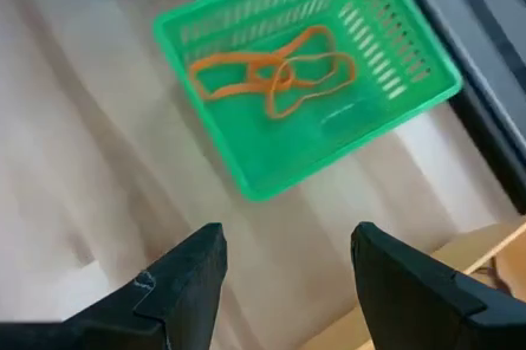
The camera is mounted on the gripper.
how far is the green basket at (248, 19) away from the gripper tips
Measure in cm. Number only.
17.6
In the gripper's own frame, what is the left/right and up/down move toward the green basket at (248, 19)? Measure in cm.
1.7 left; 6.3 up
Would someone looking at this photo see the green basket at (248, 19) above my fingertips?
yes
